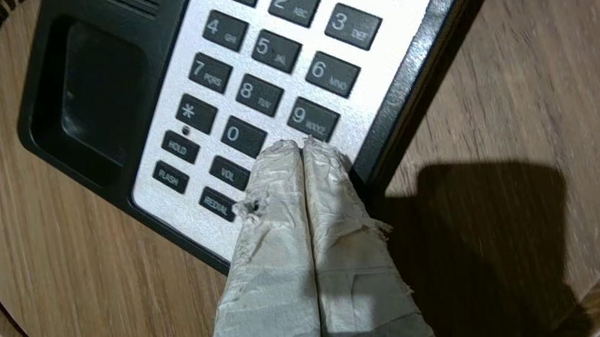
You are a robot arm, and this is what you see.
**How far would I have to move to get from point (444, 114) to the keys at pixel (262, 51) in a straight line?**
70 mm

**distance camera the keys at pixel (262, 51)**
135 mm

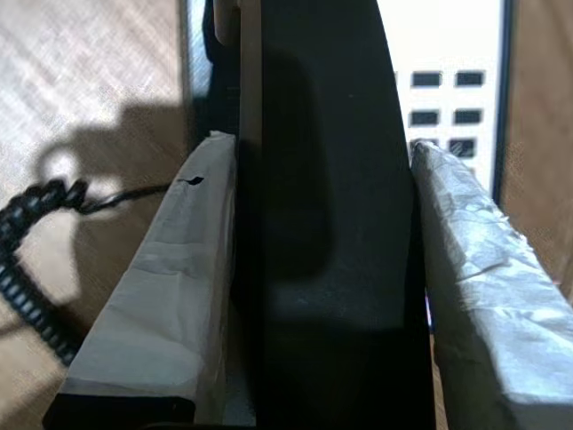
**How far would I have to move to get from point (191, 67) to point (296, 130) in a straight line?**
151 mm

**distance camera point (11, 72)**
262 mm

